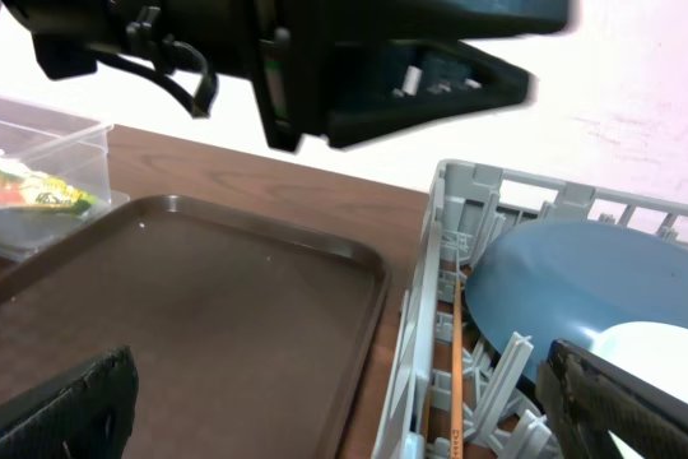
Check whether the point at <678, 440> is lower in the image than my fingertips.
Yes.

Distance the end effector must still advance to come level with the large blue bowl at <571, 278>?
0.157 metres ahead.

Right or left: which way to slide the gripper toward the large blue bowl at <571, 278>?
Looks like right.

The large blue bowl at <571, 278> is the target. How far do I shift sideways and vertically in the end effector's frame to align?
You'd move 0.154 metres right and 0.069 metres down.

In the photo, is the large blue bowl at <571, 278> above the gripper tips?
Yes.

